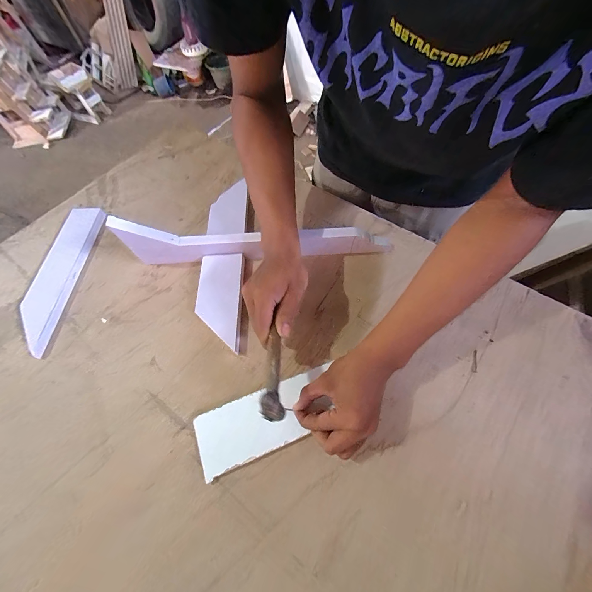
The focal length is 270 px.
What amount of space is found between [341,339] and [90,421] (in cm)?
37.4

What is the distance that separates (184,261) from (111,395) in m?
0.239

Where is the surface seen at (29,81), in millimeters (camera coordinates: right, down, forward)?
(-1757, -1411, 1764)

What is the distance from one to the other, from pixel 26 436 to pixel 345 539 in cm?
44.4

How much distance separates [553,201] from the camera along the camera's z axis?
26.8cm

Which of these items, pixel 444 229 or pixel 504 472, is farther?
pixel 444 229

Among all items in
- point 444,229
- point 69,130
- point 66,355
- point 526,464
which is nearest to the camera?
point 526,464

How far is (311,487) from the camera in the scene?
325mm

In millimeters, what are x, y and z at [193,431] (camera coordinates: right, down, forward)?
(-138, 183, 362)

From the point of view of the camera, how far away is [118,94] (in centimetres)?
203.9

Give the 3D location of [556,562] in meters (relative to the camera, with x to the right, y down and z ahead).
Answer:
(0.274, 0.281, 0.282)

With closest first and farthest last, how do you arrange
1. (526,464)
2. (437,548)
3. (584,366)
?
(437,548) < (526,464) < (584,366)

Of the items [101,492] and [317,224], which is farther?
[317,224]

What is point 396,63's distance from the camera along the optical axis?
22.6 centimetres

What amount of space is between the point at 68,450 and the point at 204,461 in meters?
0.190

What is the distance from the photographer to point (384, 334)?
323 mm

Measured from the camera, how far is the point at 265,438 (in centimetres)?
34.7

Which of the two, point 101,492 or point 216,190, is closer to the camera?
point 101,492

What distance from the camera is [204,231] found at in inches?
20.79

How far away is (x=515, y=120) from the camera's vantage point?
0.761 ft

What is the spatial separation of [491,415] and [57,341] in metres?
0.653

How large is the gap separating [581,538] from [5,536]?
65.7 centimetres

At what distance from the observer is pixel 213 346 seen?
41.5cm
